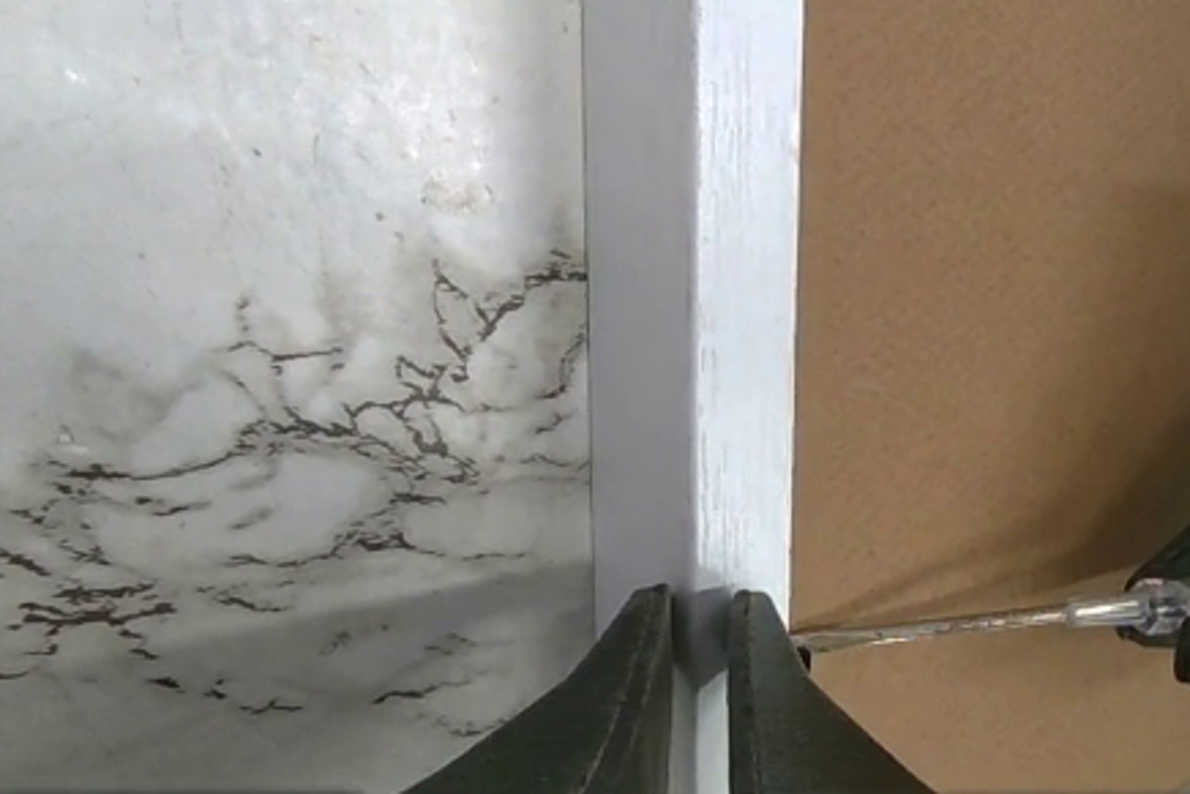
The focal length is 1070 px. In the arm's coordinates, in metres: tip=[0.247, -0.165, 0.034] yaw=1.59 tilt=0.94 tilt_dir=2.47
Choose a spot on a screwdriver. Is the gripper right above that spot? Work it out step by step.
Screwdriver: at (1158, 604)
Going straight down, the gripper lands at: (703, 615)
Gap right in the image ≈ 0.089 m
Gap up in the image ≈ -0.013 m
Image right, in the arm's axes = (cos(yaw), sin(yaw)) = (cos(1.59), sin(1.59)) = (-0.019, 1.000)
Image up, in the arm's axes = (-sin(yaw), cos(yaw)) = (-1.000, -0.019)
Move = gap right × image right + gap up × image up = 0.089 × (-0.019, 1.000) + (-0.013) × (-1.000, -0.019) = (0.011, 0.089) m
Goal = tip + move = (0.247, -0.165) + (0.011, 0.089) = (0.258, -0.076) m
Distance to move = √(0.011² + 0.089²) = 0.090 m
Lined up (within 0.02 m)? 0.090 ≥ 0.02, so no
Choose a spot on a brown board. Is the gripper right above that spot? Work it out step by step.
Brown board: at (1153, 72)
Going straight down, the gripper lands at: (703, 615)
Gap right in the image ≈ 0.112 m
Gap up in the image ≈ 0.084 m
Image right, in the arm's axes = (cos(yaw), sin(yaw)) = (cos(1.59), sin(1.59)) = (-0.019, 1.000)
Image up, in the arm's axes = (-sin(yaw), cos(yaw)) = (-1.000, -0.019)
Move = gap right × image right + gap up × image up = 0.112 × (-0.019, 1.000) + 0.084 × (-1.000, -0.019) = (-0.086, 0.110) m
Goal = tip + move = (0.247, -0.165) + (-0.086, 0.110) = (0.161, -0.055) m
Distance to move = √((-0.086)² + 0.110²) = 0.140 m
Lined up (within 0.02 m)? 0.140 ≥ 0.02, so no
